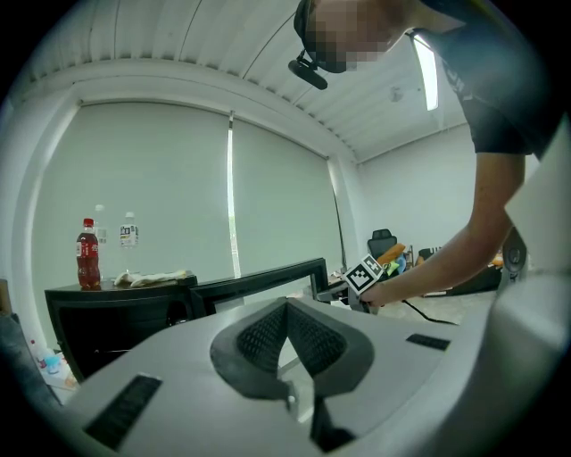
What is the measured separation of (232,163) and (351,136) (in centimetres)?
231.6

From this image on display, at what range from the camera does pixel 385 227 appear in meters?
2.34

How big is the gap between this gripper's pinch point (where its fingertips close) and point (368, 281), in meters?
0.27

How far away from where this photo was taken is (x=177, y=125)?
82.2cm

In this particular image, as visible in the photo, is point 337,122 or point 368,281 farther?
point 337,122

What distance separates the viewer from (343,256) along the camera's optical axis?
6.662 feet

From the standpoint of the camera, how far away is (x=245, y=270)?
3.426ft

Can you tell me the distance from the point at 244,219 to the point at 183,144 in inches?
33.30

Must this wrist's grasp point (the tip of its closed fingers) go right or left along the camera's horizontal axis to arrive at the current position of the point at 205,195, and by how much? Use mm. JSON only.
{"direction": "left", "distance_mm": 605}

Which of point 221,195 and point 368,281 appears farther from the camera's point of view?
point 221,195

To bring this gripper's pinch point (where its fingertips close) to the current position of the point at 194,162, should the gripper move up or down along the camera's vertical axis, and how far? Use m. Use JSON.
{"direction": "up", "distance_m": 0.620}

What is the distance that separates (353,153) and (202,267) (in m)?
3.37

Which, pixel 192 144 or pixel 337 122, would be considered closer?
pixel 192 144

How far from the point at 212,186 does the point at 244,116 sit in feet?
3.18

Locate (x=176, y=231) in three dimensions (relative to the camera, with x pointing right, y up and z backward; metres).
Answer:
(-0.731, -0.001, -0.785)

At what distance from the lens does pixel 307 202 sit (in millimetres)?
1663

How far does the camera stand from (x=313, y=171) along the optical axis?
1.89m

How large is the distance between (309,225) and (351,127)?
1964 mm

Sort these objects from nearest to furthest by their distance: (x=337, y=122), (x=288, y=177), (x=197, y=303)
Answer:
(x=197, y=303) → (x=288, y=177) → (x=337, y=122)

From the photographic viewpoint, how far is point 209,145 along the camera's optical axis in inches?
39.33

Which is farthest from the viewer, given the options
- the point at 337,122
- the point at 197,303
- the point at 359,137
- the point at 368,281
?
the point at 359,137

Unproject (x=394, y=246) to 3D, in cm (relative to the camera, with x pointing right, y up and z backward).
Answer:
(174.3, -23.9, -174.1)

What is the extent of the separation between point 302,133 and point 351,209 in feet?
4.56

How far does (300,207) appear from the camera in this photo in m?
1.56

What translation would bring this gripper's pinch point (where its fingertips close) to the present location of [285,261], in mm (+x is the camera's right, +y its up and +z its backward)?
(22, -240, -1201)

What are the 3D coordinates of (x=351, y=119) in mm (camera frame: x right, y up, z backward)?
(1104, 1823, -1669)

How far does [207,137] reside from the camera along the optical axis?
39.12 inches
